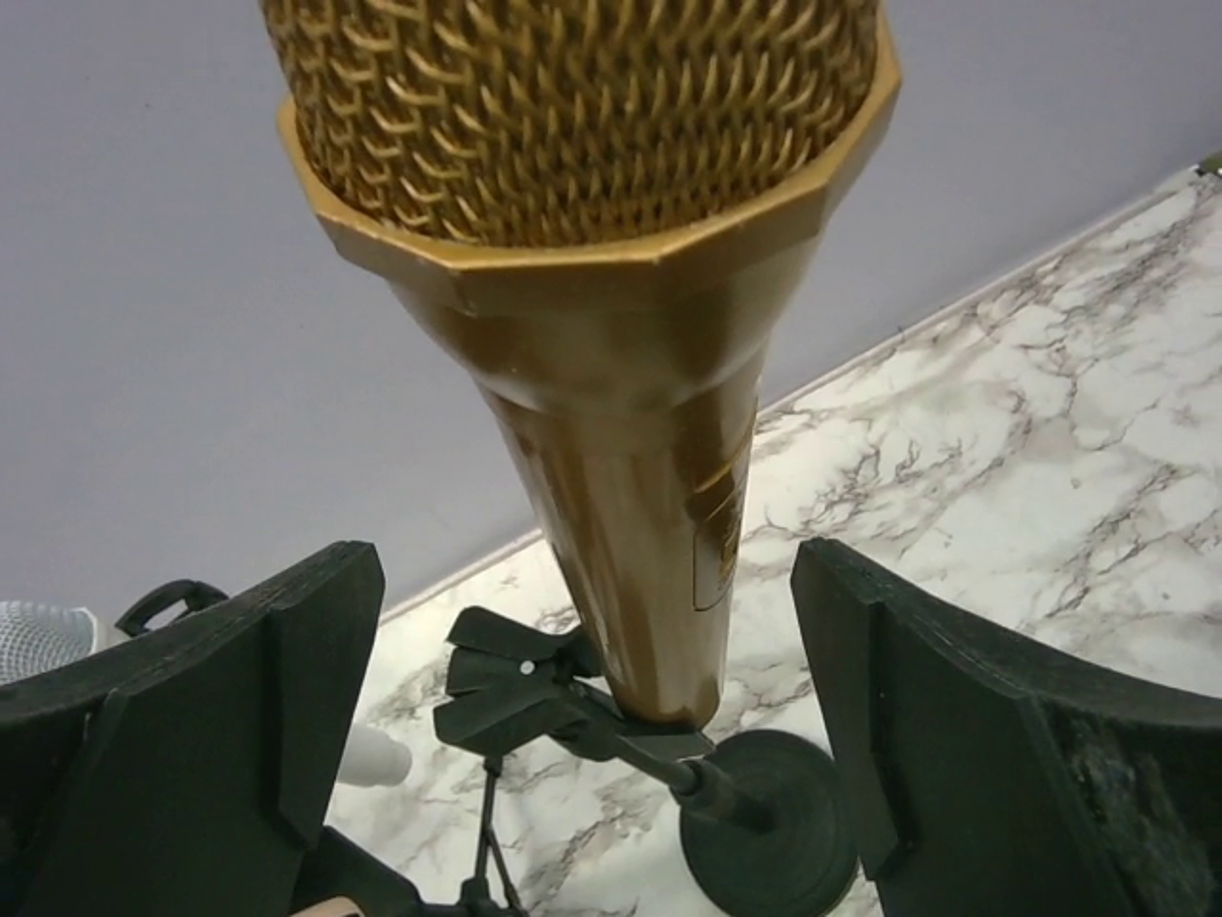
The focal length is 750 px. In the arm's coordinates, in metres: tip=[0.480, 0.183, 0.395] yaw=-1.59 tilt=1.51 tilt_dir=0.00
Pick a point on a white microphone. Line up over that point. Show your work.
White microphone: at (44, 639)
Where the gripper would land: (890, 848)
Offset right in the picture ≈ -0.235 m
Offset up in the picture ≈ 0.038 m
Picture right, in the arm's axes = (cos(yaw), sin(yaw)) = (cos(-1.59), sin(-1.59)) = (-0.019, -1.000)
Picture up, in the arm's axes = (-sin(yaw), cos(yaw)) = (1.000, -0.019)
Move = offset right · picture right + offset up · picture up = -0.235 · (-0.019, -1.000) + 0.038 · (1.000, -0.019) = (0.042, 0.234) m
New position = tip + move = (0.480, 0.183) + (0.042, 0.234) = (0.522, 0.417) m
Length of the move = √(0.042² + 0.234²) = 0.238 m
Lined up already (within 0.02 m)? 0.238 ≥ 0.02, so no
